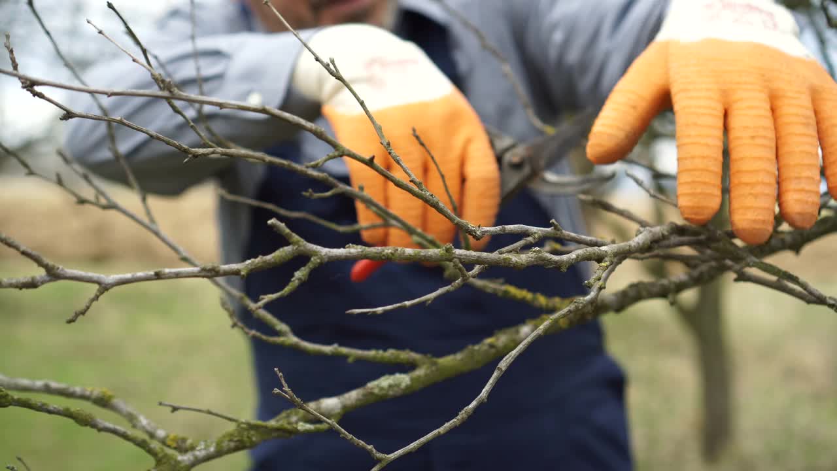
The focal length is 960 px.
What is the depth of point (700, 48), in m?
0.560
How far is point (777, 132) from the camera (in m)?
0.541
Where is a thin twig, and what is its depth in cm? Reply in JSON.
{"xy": [324, 418], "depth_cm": 46.6}
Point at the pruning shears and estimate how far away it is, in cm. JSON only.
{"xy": [531, 167], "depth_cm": 64.1}
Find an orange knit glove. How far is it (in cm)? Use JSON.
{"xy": [397, 115], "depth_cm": 62.3}
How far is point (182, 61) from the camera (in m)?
0.746
